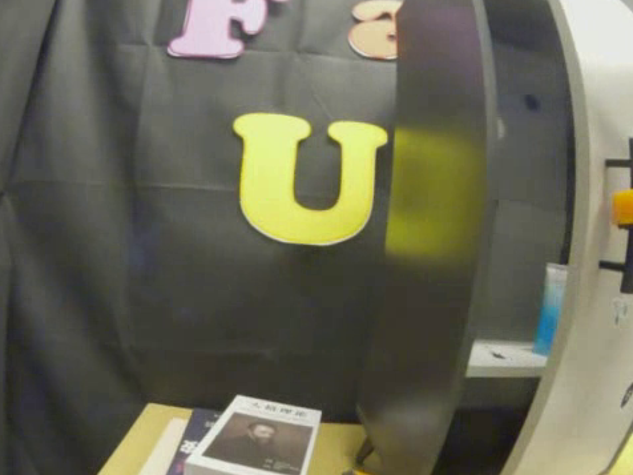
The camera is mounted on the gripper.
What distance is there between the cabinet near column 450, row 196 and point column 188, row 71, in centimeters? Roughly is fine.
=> It comes to 73 cm.
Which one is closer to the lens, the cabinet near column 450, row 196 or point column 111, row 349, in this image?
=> The cabinet near column 450, row 196 is closer.
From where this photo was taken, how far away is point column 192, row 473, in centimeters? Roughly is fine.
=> Point column 192, row 473 sits about 50 cm away.
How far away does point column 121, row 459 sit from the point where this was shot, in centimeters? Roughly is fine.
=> About 60 cm from the camera.
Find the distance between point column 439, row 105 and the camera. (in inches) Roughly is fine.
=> It's 23 in away.
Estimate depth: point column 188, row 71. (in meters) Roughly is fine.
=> Estimated at 0.92 m.
